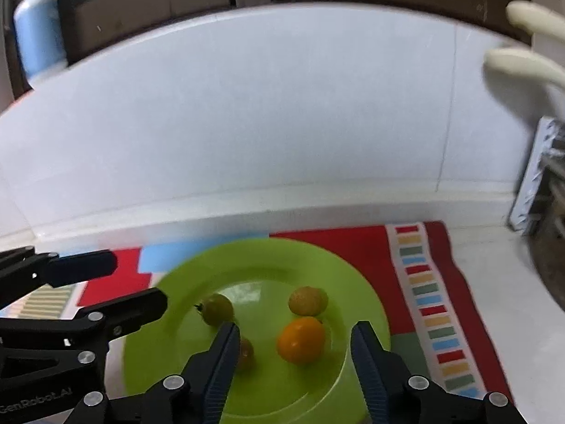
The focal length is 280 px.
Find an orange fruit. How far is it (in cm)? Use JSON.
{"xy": [300, 342], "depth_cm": 18.9}
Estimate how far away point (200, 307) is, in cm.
22.9
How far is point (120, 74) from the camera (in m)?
0.20
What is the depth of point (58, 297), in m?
0.27
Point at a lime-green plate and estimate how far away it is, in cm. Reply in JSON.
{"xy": [285, 414], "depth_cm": 17.4}
